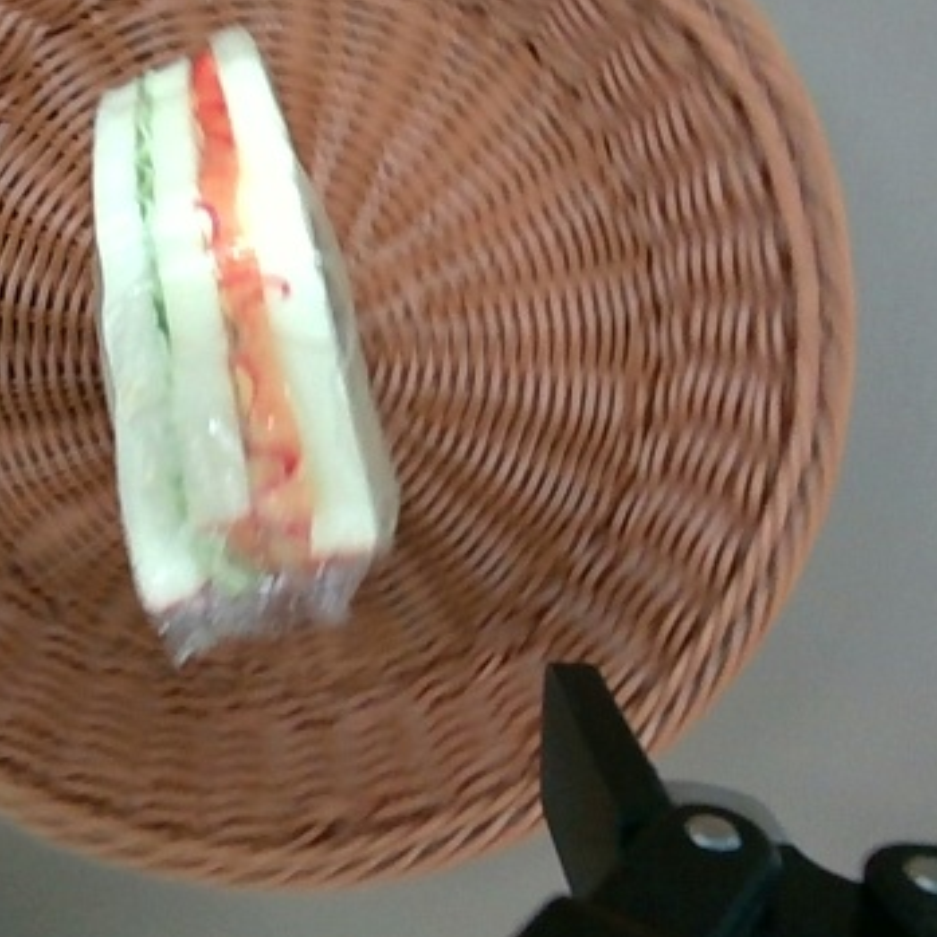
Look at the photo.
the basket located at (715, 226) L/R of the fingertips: right
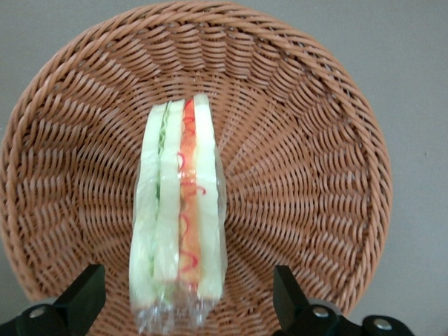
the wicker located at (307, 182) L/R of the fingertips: right
